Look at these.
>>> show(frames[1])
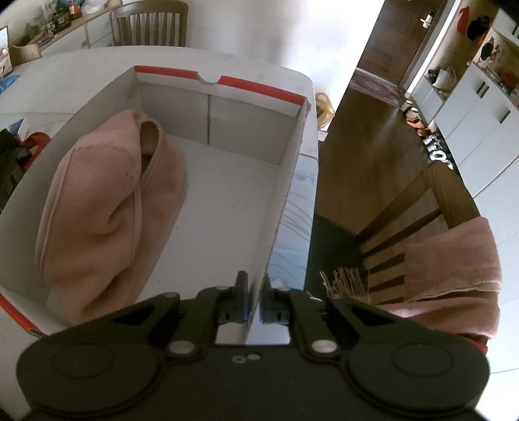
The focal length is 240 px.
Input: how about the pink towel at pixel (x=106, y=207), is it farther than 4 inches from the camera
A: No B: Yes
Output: B
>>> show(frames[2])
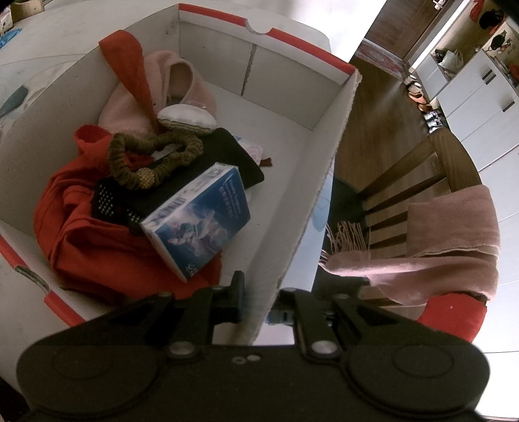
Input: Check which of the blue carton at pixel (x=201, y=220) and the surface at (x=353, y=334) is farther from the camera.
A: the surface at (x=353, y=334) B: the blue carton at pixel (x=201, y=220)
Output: B
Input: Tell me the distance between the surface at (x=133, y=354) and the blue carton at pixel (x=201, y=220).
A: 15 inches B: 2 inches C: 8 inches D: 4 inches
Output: D
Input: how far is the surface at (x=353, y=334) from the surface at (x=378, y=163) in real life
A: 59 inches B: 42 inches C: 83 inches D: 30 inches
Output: A
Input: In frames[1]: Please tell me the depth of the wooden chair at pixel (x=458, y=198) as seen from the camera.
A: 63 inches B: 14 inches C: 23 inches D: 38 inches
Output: B
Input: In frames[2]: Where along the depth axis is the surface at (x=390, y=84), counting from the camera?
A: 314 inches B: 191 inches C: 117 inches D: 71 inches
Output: D
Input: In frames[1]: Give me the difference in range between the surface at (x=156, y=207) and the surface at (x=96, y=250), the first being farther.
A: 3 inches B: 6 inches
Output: A
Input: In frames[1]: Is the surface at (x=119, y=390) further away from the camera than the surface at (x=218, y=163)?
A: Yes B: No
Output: B
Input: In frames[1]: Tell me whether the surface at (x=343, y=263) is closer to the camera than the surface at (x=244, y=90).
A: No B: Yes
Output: A
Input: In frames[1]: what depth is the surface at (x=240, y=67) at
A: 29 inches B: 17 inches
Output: B
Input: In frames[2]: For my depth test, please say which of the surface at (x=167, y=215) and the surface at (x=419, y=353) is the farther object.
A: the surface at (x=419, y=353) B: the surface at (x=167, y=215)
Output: B
